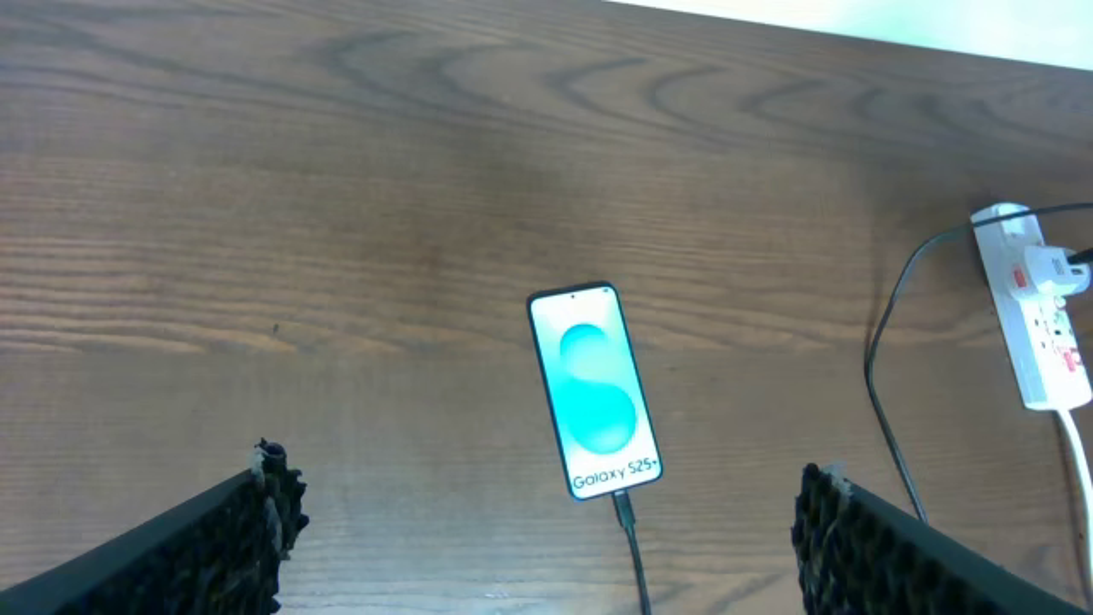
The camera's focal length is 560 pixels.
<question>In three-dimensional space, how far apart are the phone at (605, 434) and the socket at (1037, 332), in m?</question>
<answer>0.440</answer>
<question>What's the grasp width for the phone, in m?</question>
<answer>0.073</answer>
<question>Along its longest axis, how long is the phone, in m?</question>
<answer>0.160</answer>
